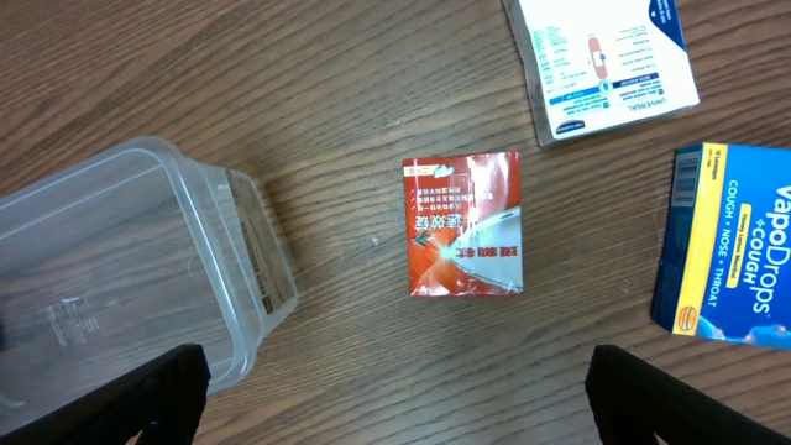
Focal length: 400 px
| the container located at x=146, y=270 depth value | 0.312 m |
| the small red box located at x=462, y=189 width across | 0.069 m |
| depth reading for the small red box located at x=462, y=189 | 0.243 m |
